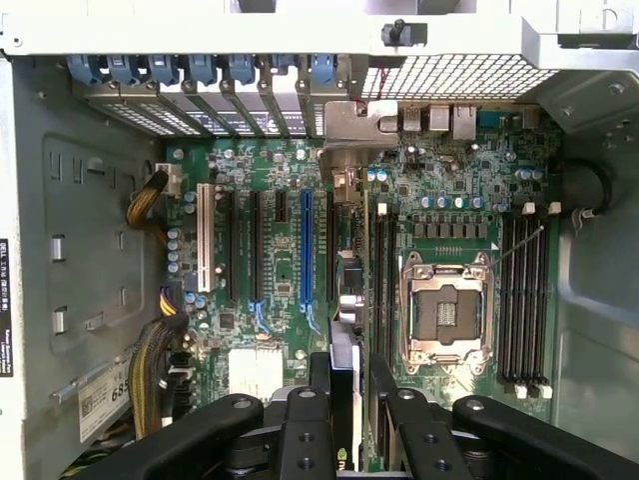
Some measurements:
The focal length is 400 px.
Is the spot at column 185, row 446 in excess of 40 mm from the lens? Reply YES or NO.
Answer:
YES
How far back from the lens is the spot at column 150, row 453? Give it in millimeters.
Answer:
That's 87 mm.
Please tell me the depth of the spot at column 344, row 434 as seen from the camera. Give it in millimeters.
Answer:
129 mm, roughly.
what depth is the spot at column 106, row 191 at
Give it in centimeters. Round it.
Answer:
About 25 cm.
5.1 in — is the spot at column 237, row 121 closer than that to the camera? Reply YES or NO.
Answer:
NO
